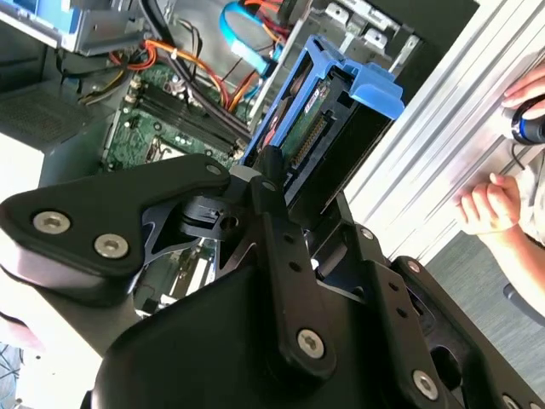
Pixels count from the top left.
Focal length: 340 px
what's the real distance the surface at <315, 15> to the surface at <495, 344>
219.6 cm
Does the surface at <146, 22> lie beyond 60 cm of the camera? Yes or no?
no
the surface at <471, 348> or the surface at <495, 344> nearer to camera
the surface at <471, 348>
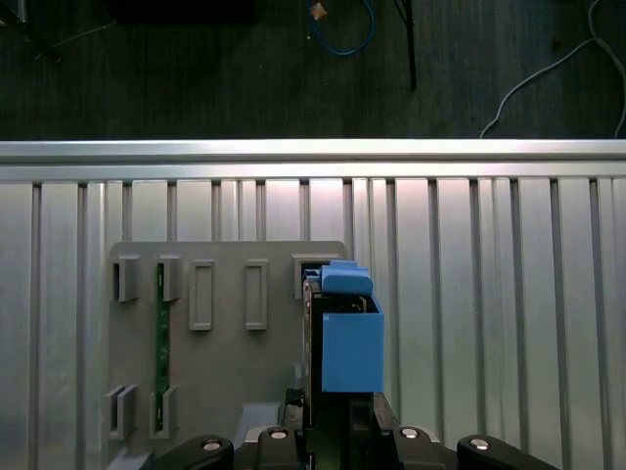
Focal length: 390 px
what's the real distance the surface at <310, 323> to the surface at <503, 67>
142.1 cm
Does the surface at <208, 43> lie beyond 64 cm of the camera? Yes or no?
yes
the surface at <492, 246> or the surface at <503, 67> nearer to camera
the surface at <492, 246>
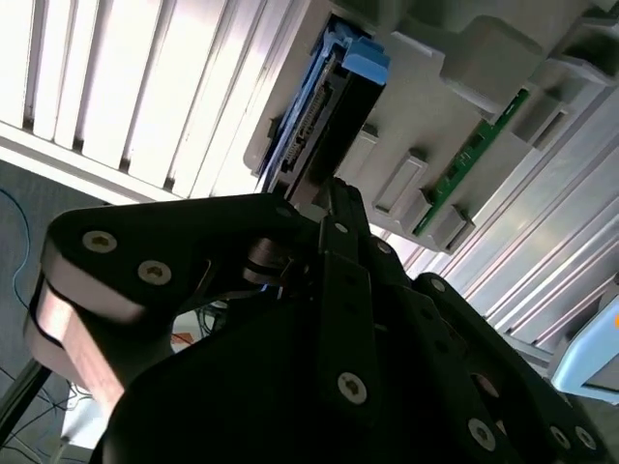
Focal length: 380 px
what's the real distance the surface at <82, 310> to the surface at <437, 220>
31.2 cm
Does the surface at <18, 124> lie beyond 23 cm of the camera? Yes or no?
yes
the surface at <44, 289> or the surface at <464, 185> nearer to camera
the surface at <44, 289>
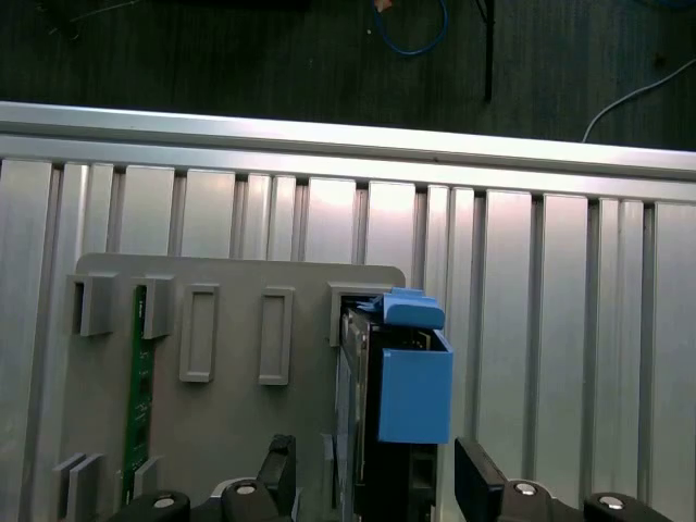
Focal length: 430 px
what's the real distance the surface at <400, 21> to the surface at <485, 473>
128.3 cm
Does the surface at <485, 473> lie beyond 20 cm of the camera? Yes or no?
no
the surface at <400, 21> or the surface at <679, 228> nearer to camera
the surface at <679, 228>
